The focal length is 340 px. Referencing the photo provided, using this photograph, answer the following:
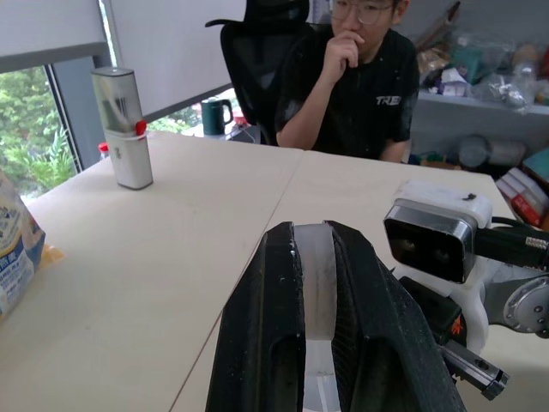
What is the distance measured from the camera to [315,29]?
2.989 ft

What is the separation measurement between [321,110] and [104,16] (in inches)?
24.43

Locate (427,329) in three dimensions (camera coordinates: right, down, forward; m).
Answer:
(0.029, 0.023, 0.064)

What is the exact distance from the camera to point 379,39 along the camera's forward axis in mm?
819

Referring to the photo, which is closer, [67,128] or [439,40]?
[67,128]

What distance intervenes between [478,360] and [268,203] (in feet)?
1.399

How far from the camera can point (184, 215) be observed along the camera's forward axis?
1.729 ft

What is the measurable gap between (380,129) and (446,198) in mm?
871

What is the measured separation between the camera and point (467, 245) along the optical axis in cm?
15.6

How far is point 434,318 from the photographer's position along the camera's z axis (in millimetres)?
177

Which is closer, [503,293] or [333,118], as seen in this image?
[503,293]

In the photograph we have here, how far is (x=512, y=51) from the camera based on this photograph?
52.03 inches

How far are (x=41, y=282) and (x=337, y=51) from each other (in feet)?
2.401

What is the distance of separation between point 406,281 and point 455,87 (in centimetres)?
143.8

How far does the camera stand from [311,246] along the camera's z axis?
3.30 inches

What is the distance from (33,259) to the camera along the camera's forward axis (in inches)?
14.47

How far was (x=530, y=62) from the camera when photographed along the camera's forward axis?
1.299 meters

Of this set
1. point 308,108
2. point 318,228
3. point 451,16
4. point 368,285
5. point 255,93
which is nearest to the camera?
point 368,285

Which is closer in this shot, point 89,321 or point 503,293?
point 503,293

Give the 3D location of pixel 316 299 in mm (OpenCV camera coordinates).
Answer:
(10, 22, 80)

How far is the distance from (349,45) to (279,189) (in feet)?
1.362

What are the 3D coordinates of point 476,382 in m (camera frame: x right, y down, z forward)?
(0.095, 0.083, 0.158)

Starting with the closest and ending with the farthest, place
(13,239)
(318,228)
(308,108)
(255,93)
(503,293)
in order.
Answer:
1. (318,228)
2. (503,293)
3. (13,239)
4. (308,108)
5. (255,93)
